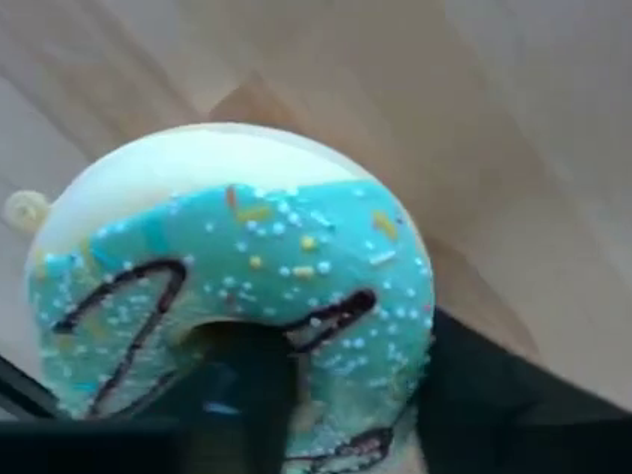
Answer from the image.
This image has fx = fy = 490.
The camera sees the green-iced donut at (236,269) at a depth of 7cm.
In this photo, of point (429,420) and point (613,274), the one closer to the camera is point (429,420).
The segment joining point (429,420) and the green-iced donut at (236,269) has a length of 4cm.
